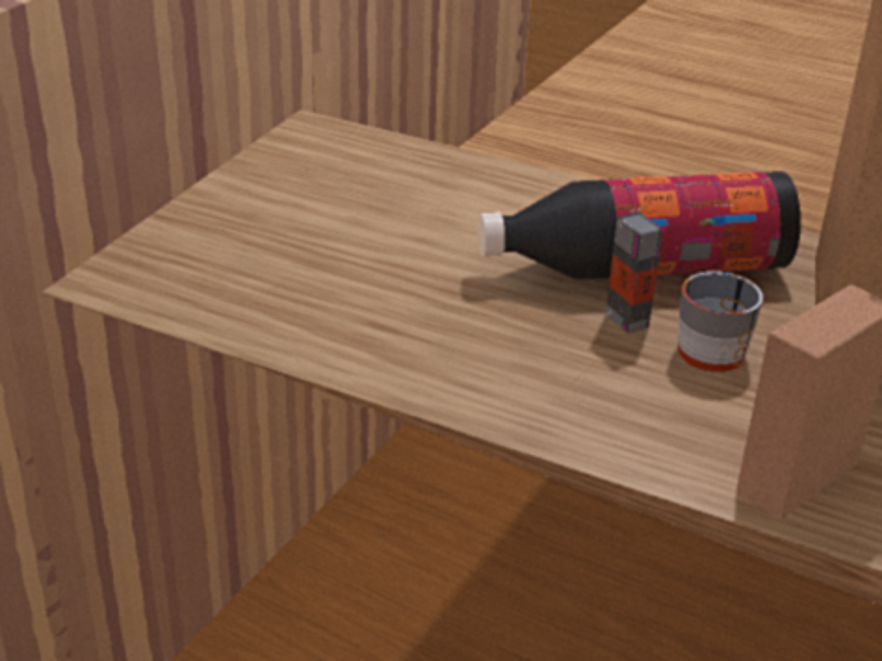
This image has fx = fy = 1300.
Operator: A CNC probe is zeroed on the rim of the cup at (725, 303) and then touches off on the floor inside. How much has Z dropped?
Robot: 1.6 in
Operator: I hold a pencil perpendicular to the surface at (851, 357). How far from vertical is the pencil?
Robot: 90°
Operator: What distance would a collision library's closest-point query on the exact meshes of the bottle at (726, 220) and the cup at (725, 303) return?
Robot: 1.9 in
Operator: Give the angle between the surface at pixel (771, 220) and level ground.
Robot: 59°
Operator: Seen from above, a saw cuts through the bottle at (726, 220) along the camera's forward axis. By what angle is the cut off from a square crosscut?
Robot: 8°
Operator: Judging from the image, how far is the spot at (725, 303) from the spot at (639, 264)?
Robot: 2.6 in
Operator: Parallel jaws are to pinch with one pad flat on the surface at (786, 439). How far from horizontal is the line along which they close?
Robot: 0°
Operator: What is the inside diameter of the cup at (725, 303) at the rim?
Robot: 1.8 in
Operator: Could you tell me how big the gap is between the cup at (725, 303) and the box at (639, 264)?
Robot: 0.8 in
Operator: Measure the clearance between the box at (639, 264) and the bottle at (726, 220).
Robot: 0.7 in
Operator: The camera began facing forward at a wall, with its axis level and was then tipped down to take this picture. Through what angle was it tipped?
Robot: 34°
